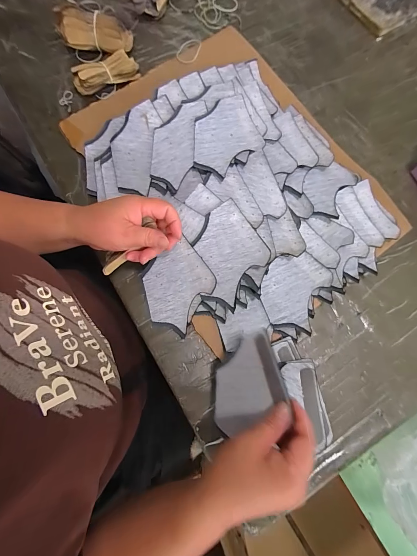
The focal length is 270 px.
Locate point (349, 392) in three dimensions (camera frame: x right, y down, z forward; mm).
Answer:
(195, 159, 370)

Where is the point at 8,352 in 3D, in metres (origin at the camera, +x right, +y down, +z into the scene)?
(-0.158, 0.059, 0.211)

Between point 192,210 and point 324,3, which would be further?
point 324,3

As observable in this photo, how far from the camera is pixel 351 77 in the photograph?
489 mm

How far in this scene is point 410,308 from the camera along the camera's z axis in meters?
0.394

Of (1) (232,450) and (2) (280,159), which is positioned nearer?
(1) (232,450)

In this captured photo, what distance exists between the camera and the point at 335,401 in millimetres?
367

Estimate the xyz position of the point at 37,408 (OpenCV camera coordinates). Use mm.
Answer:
(-132, 101, 207)

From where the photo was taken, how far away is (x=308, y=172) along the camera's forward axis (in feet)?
1.361

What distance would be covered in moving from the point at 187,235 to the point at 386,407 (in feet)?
1.181

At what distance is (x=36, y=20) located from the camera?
48.0 centimetres

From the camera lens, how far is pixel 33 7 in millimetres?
490

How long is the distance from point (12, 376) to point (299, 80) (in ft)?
1.984

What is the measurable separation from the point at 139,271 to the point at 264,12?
0.566 m

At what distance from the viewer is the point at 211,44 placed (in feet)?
1.603

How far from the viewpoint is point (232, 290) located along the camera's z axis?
0.362m

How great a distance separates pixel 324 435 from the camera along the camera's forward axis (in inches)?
12.66

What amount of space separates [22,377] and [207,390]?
0.225 m

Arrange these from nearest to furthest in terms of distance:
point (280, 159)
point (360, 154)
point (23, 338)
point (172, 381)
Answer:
point (23, 338)
point (172, 381)
point (280, 159)
point (360, 154)

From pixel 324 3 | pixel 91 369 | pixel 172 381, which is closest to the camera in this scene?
pixel 91 369

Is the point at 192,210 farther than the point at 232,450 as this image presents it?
Yes

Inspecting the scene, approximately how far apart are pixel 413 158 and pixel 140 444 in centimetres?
64.4

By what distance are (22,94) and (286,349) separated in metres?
0.596
